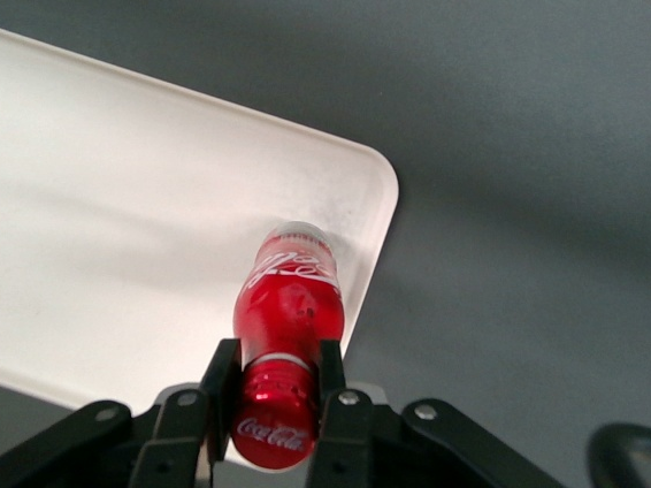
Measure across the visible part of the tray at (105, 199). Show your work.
Real size ≈ 27.3 cm
Edge pixels: (69, 405), (171, 85)
Size in the image = √((171 − 69)² + (405 − 85)²) = 336 px
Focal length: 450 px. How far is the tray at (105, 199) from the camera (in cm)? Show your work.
Depth = focal length × real size / size in the image = 450 × 27.3 / 336 = 36.6 cm
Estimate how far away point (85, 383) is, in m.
0.360
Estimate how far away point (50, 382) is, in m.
0.361
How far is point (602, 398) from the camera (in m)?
0.352
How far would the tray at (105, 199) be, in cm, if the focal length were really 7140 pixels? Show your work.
Depth = focal length × real size / size in the image = 7140 × 27.3 / 336 = 580.1 cm
